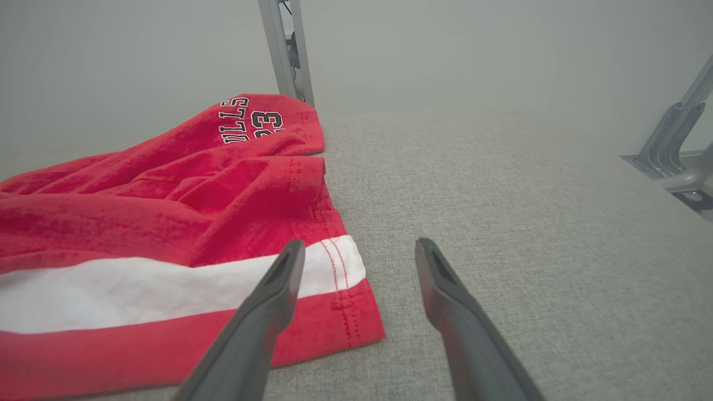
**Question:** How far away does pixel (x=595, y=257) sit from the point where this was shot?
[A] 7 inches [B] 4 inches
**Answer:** A

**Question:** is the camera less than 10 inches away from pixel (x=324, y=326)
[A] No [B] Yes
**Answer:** B

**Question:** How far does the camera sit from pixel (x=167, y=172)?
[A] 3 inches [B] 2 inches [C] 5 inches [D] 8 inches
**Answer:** D

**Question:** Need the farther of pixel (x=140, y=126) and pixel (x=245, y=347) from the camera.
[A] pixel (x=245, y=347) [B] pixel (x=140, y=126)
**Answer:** B

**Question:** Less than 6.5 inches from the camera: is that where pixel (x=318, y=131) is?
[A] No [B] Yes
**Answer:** A

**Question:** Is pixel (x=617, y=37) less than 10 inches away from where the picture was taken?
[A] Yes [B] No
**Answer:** B

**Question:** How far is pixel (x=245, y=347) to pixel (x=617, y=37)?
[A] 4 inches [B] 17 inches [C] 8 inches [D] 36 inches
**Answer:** D

